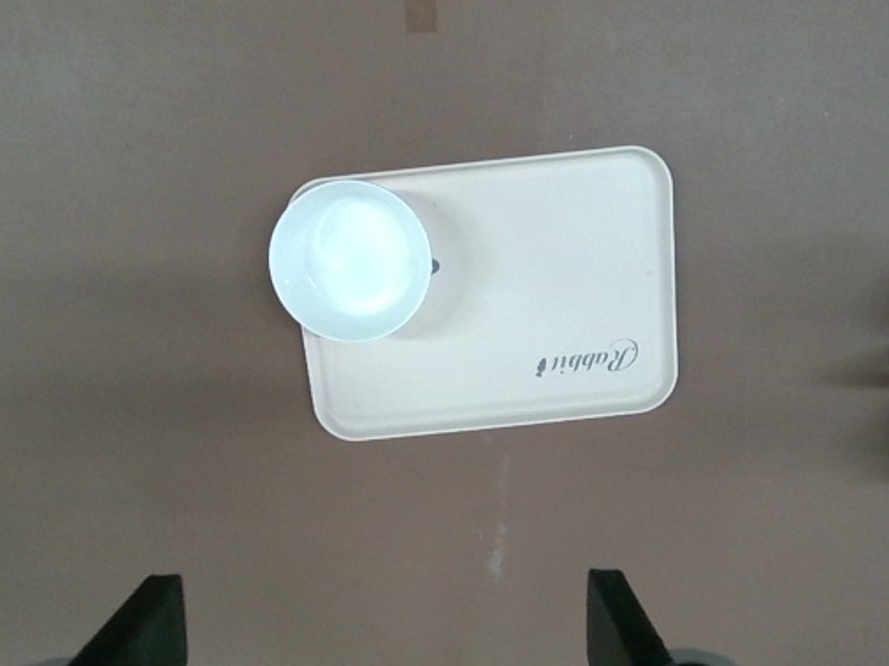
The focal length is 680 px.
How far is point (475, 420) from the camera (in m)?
0.581
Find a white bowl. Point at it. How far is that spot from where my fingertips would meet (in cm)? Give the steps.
Where the fingertips would meet: pixel (389, 584), depth ≈ 16.4 cm
White bowl: pixel (350, 248), depth ≈ 53.2 cm
Ahead = object depth - fingertip depth = 53.2 - 16.4 = 36.8 cm
Right of the fingertips ≈ -5.4 cm
Down from the fingertips ≈ -12.4 cm
Total distance = sqrt(ahead^2 + right^2 + down^2) = sqrt(36.8^2 + (-5.4)^2 + (-12.4)^2) = 39.2 cm
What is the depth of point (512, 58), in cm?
51.9
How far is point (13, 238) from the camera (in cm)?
54.9
